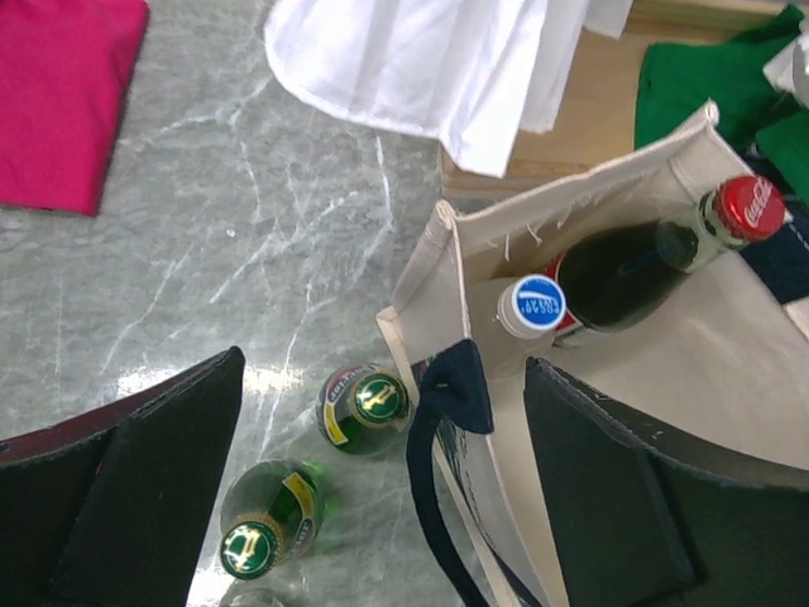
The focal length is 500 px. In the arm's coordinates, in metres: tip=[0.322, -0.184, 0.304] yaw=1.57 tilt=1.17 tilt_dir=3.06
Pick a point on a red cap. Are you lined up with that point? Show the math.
Red cap: at (751, 211)
Where the gripper would land, going straight down: (351, 399)
Offset right in the image ≈ 0.145 m
Offset up in the image ≈ 0.067 m
Image right, in the arm's axes = (cos(yaw), sin(yaw)) = (cos(1.57), sin(1.57)) = (0.001, 1.000)
Image up, in the arm's axes = (-sin(yaw), cos(yaw)) = (-1.000, 0.001)
Move = offset right * image right + offset up * image up = 0.145 * (0.001, 1.000) + 0.067 * (-1.000, 0.001) = (-0.067, 0.145) m
New position = tip + move = (0.322, -0.184) + (-0.067, 0.145) = (0.255, -0.039) m
Distance to move = sqrt((-0.067)^2 + 0.145^2) = 0.160 m
Lined up (within 0.02 m)? 0.160 >= 0.02, so no
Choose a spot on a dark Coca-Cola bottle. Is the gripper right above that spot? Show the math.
Dark Coca-Cola bottle: at (620, 272)
Where the gripper would land, going straight down: (351, 399)
Offset right in the image ≈ 0.134 m
Offset up in the image ≈ 0.066 m
Image right, in the arm's axes = (cos(yaw), sin(yaw)) = (cos(1.57), sin(1.57)) = (0.001, 1.000)
Image up, in the arm's axes = (-sin(yaw), cos(yaw)) = (-1.000, 0.001)
Move = offset right * image right + offset up * image up = 0.134 * (0.001, 1.000) + 0.066 * (-1.000, 0.001) = (-0.066, 0.134) m
New position = tip + move = (0.322, -0.184) + (-0.066, 0.134) = (0.256, -0.050) m
Distance to move = sqrt((-0.066)^2 + 0.134^2) = 0.149 m
Lined up (within 0.02 m)? 0.149 >= 0.02, so no
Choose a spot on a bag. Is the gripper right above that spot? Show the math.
Bag: at (700, 369)
Where the gripper would land, going straight down: (351, 399)
Offset right in the image ≈ 0.226 m
Offset up in the image ≈ 0.027 m
Image right, in the arm's axes = (cos(yaw), sin(yaw)) = (cos(1.57), sin(1.57)) = (0.001, 1.000)
Image up, in the arm's axes = (-sin(yaw), cos(yaw)) = (-1.000, 0.001)
Move = offset right * image right + offset up * image up = 0.226 * (0.001, 1.000) + 0.027 * (-1.000, 0.001) = (-0.027, 0.226) m
New position = tip + move = (0.322, -0.184) + (-0.027, 0.226) = (0.295, 0.042) m
Distance to move = sqrt((-0.027)^2 + 0.226^2) = 0.228 m
Lined up (within 0.02 m)? 0.228 >= 0.02, so no
